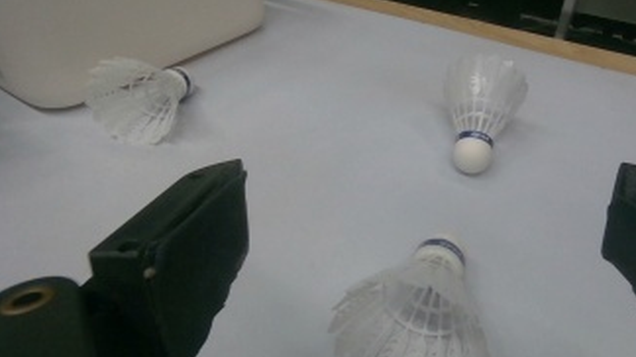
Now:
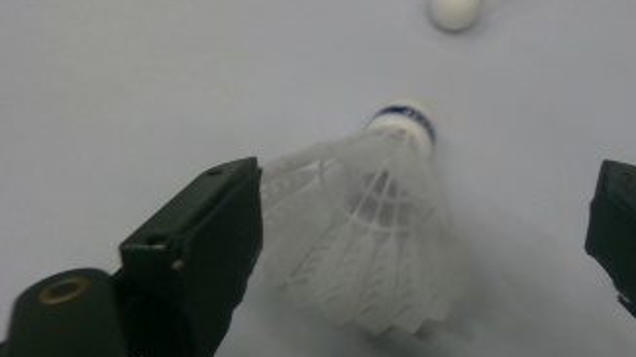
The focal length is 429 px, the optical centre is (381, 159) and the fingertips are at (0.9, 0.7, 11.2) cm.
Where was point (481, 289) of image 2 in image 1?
out of view
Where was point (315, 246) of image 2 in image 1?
[382, 348]
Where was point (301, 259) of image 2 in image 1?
out of view
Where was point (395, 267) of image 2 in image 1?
out of view
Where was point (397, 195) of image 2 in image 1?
[440, 306]
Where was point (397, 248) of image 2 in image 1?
[444, 347]
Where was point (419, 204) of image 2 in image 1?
[457, 312]
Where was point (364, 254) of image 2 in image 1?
[419, 352]
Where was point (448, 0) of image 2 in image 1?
[466, 153]
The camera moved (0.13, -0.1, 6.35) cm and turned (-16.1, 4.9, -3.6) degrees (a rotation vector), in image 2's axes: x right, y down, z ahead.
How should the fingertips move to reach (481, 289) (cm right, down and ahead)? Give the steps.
Match in image 1: out of view, so can't triangulate
Depth ≈ 15.6 cm
Right of the camera = (x - centre x) × depth / focal length = (481 - 381) × 15.6 / 429 = 3.6 cm
Down from the camera = (y - centre y) × depth / focal length = (289 - 159) × 15.6 / 429 = 4.7 cm
From the fingertips = (right, down, depth) - fingertips = (3.6, 4.7, 15.6) - (0.9, 0.7, 11.2) = (2.7, 4.0, 4.4) cm
Between the fingers? no
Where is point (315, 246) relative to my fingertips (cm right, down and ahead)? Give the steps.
Match in image 1: (382, 348)
Lens distortion: small
Corrected for the turn = (382, 348) rotated by (16.1, -4.9, 3.6) degrees = (339, 216)
Shift in y = 216 - 246 = -30 px
Pixels from centre = 216 - 159 = 57 px
Depth = (focal length × move down - pixels from centre × move ahead) / shift = (429 × (-0.1) - 57 × 6.35) / (-30) = (-42.9 - 361.95) / (-30) = -404.85 / (-30) = 13.5 cm
Right of the camera = (x - centre x) × depth / focal length = (315 - 381) × 13.5 / 429 = -2.1 cm
Down from the camera = (y - centre y) × depth / focal length = (246 - 159) × 13.5 / 429 = 2.7 cm
From the fingertips = (right, down, depth) - fingertips = (-2.1, 2.7, 13.5) - (0.9, 0.7, 11.2) = (-3.0, 2.0, 2.3) cm
Between the fingers? no
